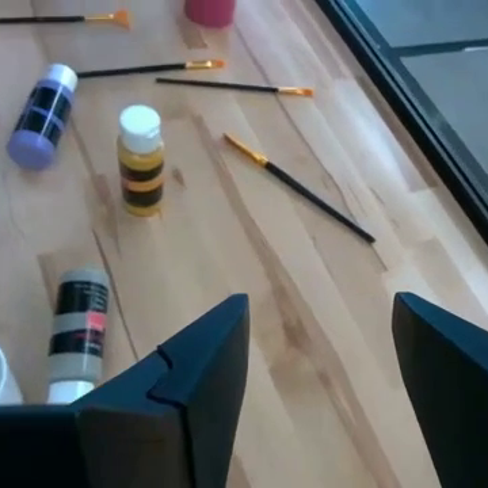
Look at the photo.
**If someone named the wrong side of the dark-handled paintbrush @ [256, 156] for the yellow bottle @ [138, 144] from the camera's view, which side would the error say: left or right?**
right

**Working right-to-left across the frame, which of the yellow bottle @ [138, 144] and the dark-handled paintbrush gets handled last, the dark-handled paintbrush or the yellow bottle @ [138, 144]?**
the yellow bottle

